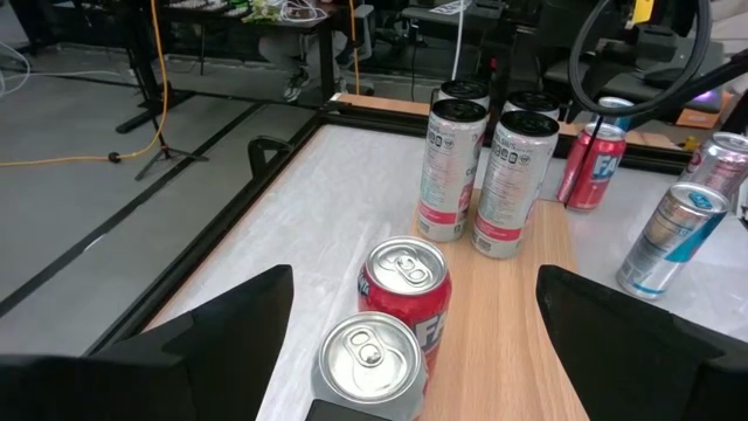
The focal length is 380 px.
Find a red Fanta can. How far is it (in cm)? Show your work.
Pixel: (403, 278)
Edges: (359, 291), (446, 312)
Size in the image = √((446 - 359)² + (312 - 291)²) = 89 px
True size ≈ 6.0 cm
Depth = focal length × true size / size in the image = 380 × 6.0 / 89 = 25.6 cm
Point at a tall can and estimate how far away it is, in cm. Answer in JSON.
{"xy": [692, 208], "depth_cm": 37.2}
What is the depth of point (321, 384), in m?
0.195
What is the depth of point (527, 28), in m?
0.397
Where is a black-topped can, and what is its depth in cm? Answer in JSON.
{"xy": [458, 115], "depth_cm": 36.4}
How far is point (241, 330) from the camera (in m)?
0.075
